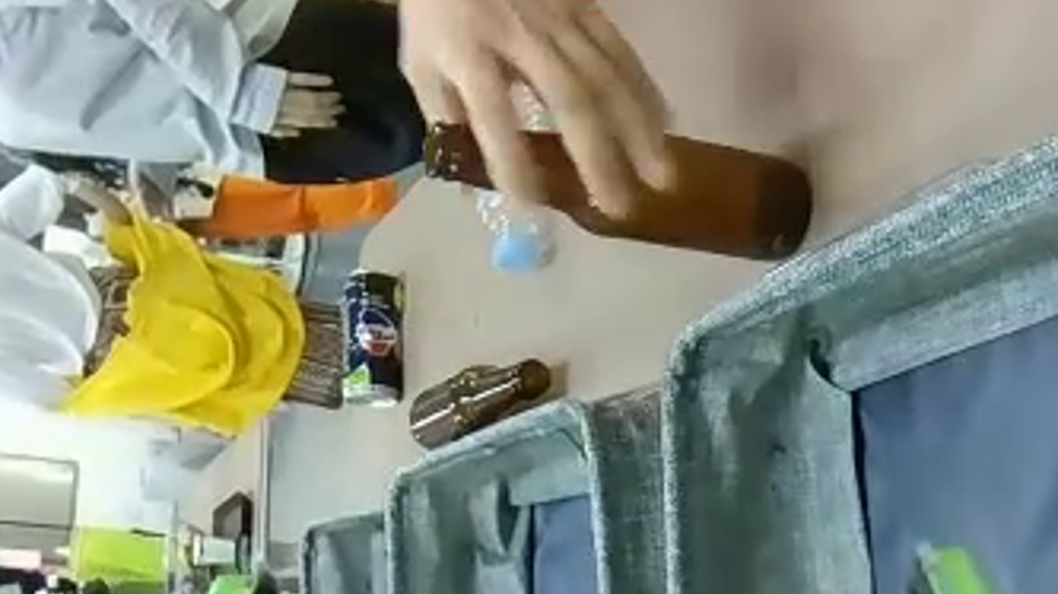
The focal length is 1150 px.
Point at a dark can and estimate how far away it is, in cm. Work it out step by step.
Pixel: (376, 297)
Edges: (373, 274), (373, 405)
Apparent span = 405 - 274 = 131 px
Real span ≈ 13.3 cm
Distance from the camera = focal length × real span / apparent span = 1150 × 13.3 / 131 = 116.8 cm
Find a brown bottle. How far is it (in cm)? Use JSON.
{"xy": [735, 201], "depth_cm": 54.5}
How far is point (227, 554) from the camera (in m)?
2.376
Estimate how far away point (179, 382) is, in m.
2.558
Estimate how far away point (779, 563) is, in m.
0.505
